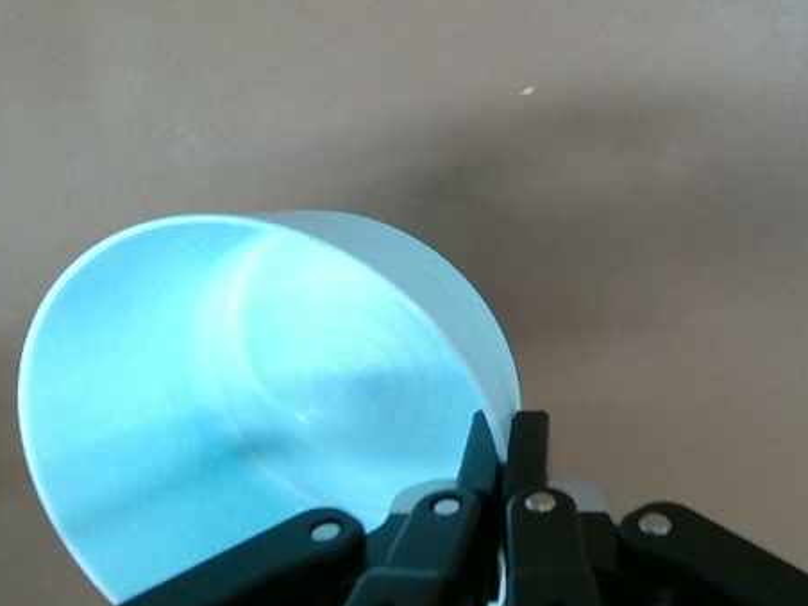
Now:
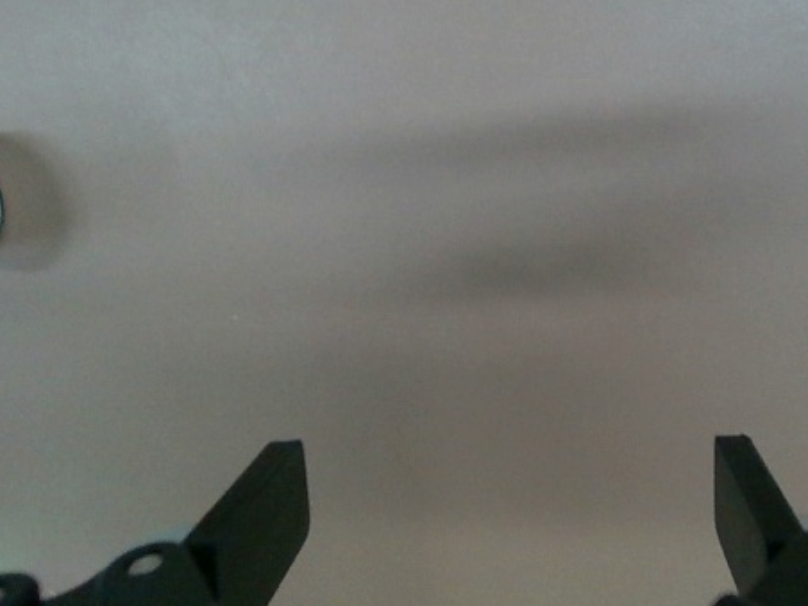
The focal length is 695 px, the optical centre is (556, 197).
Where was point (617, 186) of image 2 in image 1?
[712, 440]
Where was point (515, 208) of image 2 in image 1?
[580, 467]
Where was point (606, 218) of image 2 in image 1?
[700, 478]
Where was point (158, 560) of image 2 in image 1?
on the gripper
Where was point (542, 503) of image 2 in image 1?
out of view
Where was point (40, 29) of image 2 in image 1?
out of view
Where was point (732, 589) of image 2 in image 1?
on the gripper
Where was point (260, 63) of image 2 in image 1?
hidden
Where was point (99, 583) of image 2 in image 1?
on the gripper
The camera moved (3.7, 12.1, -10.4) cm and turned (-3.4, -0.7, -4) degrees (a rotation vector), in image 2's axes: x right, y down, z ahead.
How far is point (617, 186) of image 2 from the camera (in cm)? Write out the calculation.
Same point in image 1: (712, 440)
Lens distortion: small
Corrected for the turn = (712, 440) rotated by (3.4, 0.7, 4) degrees = (702, 406)
Parallax in y = 406 - 186 = 220 px
Pixels from centre = 406 - 197 = 209 px
Depth = (focal length * move down - pixels from centre * move ahead) / parallax = (695 * 12.1 - 209 * (-10.4)) / 220 = (8409.5 - (-2173.6)) / 220 = 10583.1 / 220 = 48.1 cm
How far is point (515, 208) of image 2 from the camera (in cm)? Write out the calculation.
Same point in image 1: (580, 467)
Lens distortion: small
Corrected for the turn = (580, 467) rotated by (3.4, 0.7, 4) degrees = (571, 422)
Parallax in y = 422 - 208 = 214 px
Pixels from centre = 422 - 197 = 225 px
Depth = (focal length * move down - pixels from centre * move ahead) / parallax = (695 * 12.1 - 225 * (-10.4)) / 214 = (8409.5 - (-2340)) / 214 = 10749.5 / 214 = 50.2 cm
